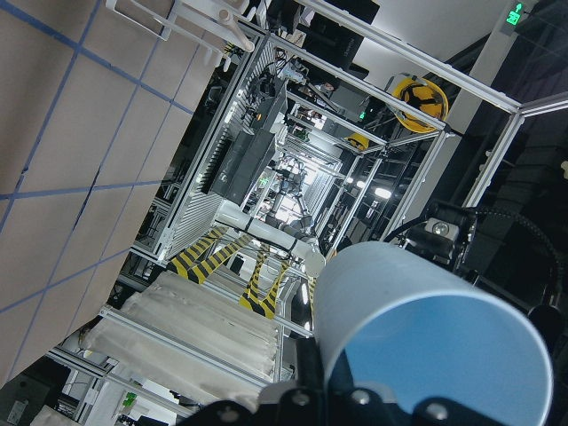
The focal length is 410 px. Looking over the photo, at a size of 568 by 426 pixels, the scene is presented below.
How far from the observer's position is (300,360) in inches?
5.30

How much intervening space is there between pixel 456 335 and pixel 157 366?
238.2 cm

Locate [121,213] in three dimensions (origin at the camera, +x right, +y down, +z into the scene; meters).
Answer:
(-0.444, 0.003, 1.093)

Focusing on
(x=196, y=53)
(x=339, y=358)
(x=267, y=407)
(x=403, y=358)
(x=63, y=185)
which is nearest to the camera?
(x=267, y=407)

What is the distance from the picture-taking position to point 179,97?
1.090 m

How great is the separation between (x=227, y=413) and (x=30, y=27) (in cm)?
54.4

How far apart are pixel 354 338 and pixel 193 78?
1.047 metres

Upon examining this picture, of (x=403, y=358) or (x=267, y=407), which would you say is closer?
(x=267, y=407)

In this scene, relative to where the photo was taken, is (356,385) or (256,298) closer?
(356,385)

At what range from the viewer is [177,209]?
1.876 m

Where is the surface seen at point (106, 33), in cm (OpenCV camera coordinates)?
(-28.1, -27.8, 63.6)

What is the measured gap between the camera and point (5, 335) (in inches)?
31.42

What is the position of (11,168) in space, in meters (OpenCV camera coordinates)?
(-0.388, -0.062, 0.574)

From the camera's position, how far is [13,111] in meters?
0.524

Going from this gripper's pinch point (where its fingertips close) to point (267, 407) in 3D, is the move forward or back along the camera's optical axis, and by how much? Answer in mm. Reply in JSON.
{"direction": "back", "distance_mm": 51}

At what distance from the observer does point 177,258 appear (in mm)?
2199

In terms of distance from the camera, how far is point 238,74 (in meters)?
1.748

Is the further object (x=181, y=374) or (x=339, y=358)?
(x=181, y=374)

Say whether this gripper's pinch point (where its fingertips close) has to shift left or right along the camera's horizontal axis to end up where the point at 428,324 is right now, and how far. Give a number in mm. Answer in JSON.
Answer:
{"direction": "right", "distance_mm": 55}

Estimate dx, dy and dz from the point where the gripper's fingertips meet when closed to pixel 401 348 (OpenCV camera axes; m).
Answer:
(0.044, 0.008, 0.041)

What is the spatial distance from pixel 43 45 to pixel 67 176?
27.4 centimetres

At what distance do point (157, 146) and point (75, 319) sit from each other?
0.548 meters

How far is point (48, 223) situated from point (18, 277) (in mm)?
110

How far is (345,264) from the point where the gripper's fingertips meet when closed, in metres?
0.043

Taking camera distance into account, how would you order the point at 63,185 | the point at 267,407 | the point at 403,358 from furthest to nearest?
the point at 63,185, the point at 403,358, the point at 267,407

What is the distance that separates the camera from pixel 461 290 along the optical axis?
12.8cm

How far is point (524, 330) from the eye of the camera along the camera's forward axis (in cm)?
14.2
